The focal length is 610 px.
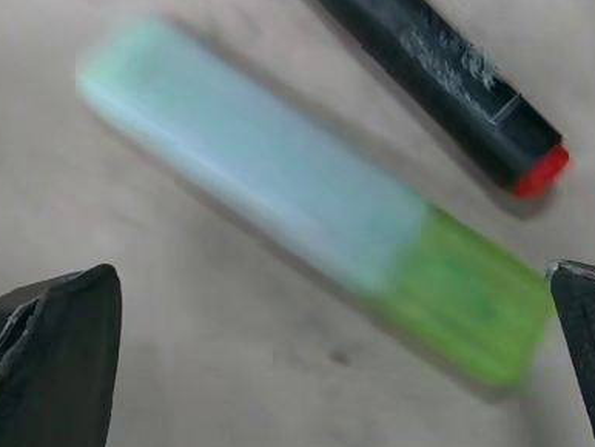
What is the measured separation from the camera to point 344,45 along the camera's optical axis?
0.141 m

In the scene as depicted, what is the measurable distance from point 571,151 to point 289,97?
0.228 feet

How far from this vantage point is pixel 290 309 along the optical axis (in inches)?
4.79

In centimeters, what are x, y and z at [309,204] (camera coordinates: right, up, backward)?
(0.3, 0.4, -12.4)

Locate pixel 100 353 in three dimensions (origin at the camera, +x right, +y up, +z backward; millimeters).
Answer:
(-29, -19, -87)

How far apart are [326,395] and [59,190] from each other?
66 millimetres

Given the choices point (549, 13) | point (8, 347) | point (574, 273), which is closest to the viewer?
point (8, 347)

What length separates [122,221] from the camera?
0.117m

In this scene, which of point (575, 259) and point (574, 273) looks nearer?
point (574, 273)

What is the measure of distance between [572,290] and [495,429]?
0.044 m

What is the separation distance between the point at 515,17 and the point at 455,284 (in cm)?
7.3

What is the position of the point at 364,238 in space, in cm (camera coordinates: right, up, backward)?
(1.4, -0.3, -12.5)

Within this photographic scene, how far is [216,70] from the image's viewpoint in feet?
0.415

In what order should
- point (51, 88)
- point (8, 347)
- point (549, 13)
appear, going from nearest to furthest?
point (8, 347)
point (51, 88)
point (549, 13)

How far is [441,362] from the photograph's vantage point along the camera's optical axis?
4.97 inches

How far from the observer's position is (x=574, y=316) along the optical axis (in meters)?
0.094

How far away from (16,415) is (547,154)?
0.388ft

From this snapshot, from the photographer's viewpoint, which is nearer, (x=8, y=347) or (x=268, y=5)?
(x=8, y=347)

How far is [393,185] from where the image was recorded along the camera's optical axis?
131 mm

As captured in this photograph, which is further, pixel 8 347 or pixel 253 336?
pixel 253 336

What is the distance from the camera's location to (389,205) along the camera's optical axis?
129 mm

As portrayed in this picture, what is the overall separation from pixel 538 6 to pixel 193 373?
4.89 inches

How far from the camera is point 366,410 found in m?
0.120
